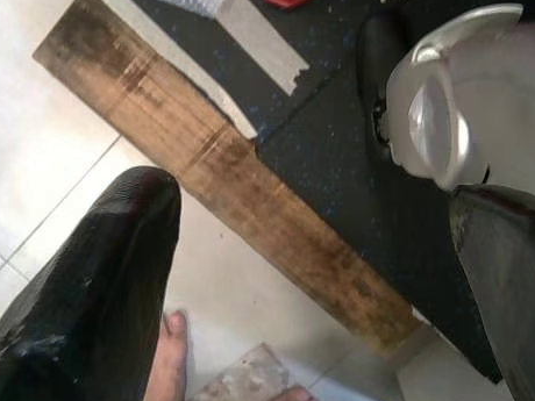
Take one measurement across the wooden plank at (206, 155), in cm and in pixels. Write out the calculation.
True size ≈ 68.3 cm
Edge pixels: (59, 22), (407, 336)
Size in the image = √((407 - 59)² + (336 - 22)²) = 469 px
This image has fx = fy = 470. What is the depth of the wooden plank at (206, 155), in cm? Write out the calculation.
Depth = focal length · true size / size in the image = 470 · 68.3 / 469 = 68.4 cm
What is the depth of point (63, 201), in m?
0.759
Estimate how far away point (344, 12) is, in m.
0.598
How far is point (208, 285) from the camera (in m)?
0.816
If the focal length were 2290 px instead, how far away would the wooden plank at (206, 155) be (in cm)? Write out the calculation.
Depth = focal length · true size / size in the image = 2290 · 68.3 / 469 = 333.5 cm
